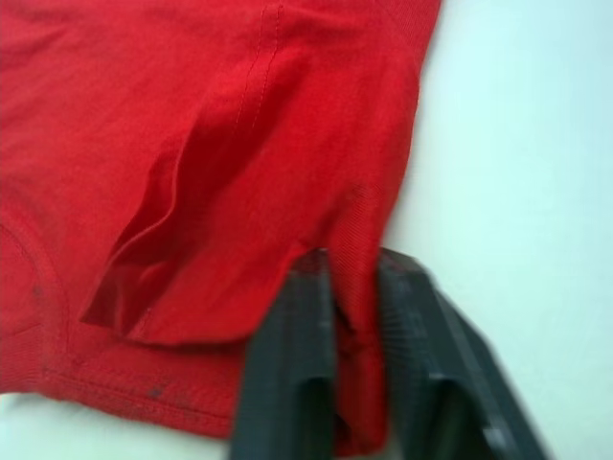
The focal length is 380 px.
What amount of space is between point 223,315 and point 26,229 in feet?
0.314

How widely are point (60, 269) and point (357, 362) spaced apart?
0.341 ft

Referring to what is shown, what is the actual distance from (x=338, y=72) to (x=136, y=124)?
0.081m

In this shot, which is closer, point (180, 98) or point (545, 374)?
point (545, 374)

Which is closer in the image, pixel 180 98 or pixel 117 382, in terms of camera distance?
pixel 117 382

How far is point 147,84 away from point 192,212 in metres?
0.074

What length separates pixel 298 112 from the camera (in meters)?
0.118

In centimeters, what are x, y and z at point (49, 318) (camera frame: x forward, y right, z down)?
(11.6, -8.0, 2.8)

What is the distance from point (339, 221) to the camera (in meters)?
0.095

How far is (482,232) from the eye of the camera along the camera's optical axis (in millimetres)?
99

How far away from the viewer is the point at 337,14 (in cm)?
12.7

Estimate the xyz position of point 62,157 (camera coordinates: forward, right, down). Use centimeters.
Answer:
(15.0, -9.8, -2.9)

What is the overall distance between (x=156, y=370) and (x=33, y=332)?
5.0cm

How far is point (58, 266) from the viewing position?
0.410 feet

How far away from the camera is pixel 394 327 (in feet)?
0.228

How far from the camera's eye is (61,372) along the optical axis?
10.7 cm

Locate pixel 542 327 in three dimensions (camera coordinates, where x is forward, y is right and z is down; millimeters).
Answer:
(86, 55, 23)

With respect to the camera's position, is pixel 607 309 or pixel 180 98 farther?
pixel 180 98

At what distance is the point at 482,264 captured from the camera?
95 millimetres

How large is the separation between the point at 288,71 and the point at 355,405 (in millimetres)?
99

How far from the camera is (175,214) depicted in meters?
0.112
